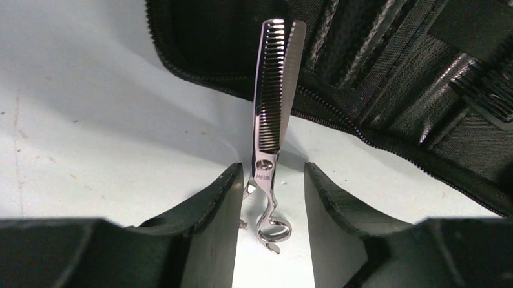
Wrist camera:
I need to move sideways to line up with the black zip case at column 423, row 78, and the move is 59 millimeters right.
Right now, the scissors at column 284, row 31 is 78 millimeters from the gripper tips.
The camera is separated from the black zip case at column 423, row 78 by 107 millimeters.
